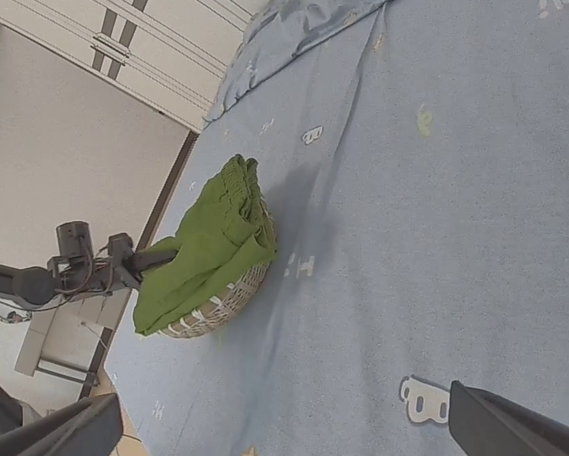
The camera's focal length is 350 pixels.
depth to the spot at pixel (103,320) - 305 centimetres
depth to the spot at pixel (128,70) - 201 centimetres
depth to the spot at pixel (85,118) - 305 centimetres
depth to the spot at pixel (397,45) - 49 centimetres
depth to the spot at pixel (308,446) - 31 centimetres
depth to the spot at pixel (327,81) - 64 centimetres
